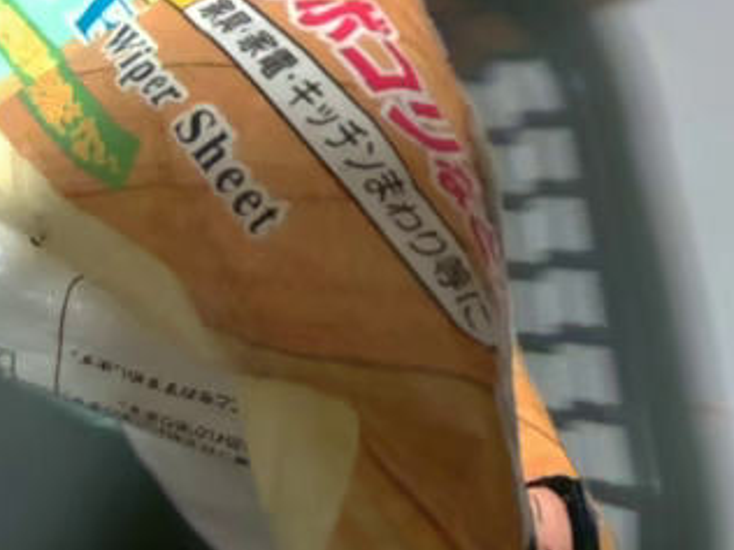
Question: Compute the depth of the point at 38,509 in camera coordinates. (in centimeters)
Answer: 36.3 centimeters

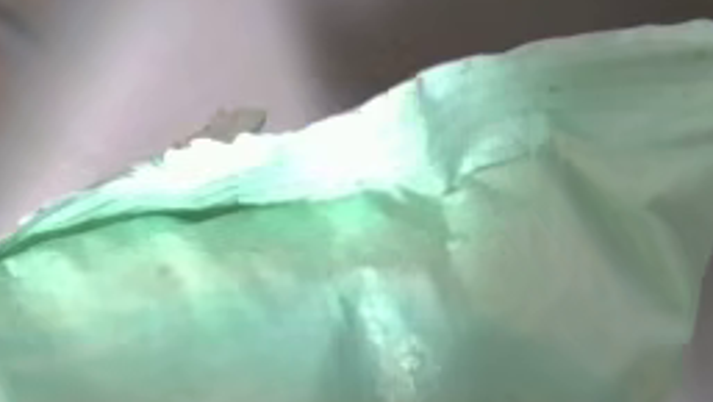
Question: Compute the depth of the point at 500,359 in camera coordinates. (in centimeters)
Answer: 6.8 centimeters

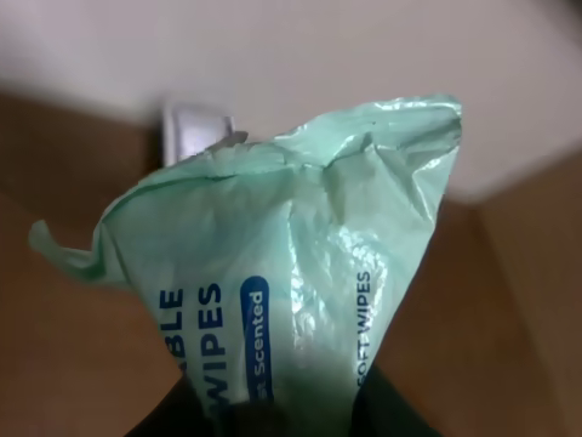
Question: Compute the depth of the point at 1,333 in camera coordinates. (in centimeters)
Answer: 30.7 centimeters

